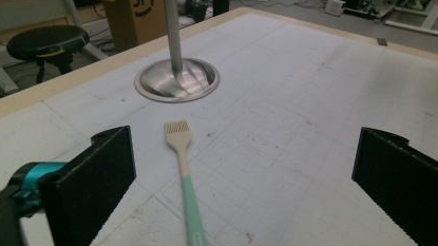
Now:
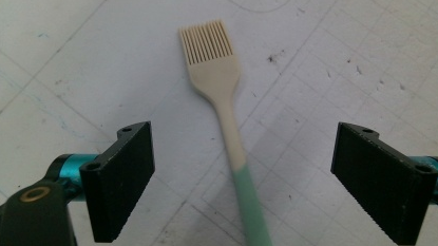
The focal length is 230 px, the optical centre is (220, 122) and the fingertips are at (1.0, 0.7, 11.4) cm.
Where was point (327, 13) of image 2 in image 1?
[237, 118]
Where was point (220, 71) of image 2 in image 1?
[182, 136]
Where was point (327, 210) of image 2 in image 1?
[236, 202]
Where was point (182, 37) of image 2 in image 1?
[165, 125]
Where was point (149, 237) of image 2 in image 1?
[126, 214]
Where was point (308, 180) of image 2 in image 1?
[225, 187]
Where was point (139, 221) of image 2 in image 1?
[121, 205]
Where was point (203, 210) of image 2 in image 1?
[162, 201]
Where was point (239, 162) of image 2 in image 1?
[186, 175]
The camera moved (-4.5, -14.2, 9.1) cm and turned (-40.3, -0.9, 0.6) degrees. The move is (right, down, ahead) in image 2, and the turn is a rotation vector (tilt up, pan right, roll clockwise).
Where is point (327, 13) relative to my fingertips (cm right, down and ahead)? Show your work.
Match in image 1: (237, 118)
Lens distortion: small
Without the rotation = (237, 118) rotated by (40.3, 0.9, -0.6) degrees = (246, -81)
Parallax in y = -81 - 13 = -94 px
Pixels from centre = -81 - 122 = -203 px
Depth = (focal length × move down - pixels from centre × move ahead) / parallax = (230 × (-14.2) - (-203) × 9.1) / (-94) = (-3266 - (-1847.3)) / (-94) = -1418.7 / (-94) = 15.1 cm
Right of the camera ≈ 7.1 cm
Down from the camera ≈ -7.3 cm
Offset = (right, down, depth) - fingertips = (7.1, -7.3, 15.1) - (1.0, 0.7, 11.4) = (6.1, -8.0, 3.7) cm
Would the fingertips close on that exact spot? no
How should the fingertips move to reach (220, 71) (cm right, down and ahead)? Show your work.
Match in image 1: (182, 136)
Lens distortion: small
Without the rotation = (182, 136) rotated by (40.3, 0.9, -0.6) degrees = (176, -49)
Parallax in y = -49 - 71 = -120 px
Pixels from centre = -49 - 122 = -171 px
Depth = (focal length × move down - pixels from centre × move ahead) / parallax = (230 × (-14.2) - (-171) × 9.1) / (-120) = (-3266 - (-1556.1)) / (-120) = -1709.9 / (-120) = 14.2 cm
Right of the camera = (x - centre x) × depth / focal length = (220 - 220) × 14.2 / 230 = 0.0 cm
Down from the camera = (y - centre y) × depth / focal length = (71 - 122) × 14.2 / 230 = -3.1 cm
Offset = (right, down, depth) - fingertips = (0.0, -3.1, 14.2) - (1.0, 0.7, 11.4) = (-1.0, -3.8, 2.8) cm
Would the fingertips close on that exact spot? no
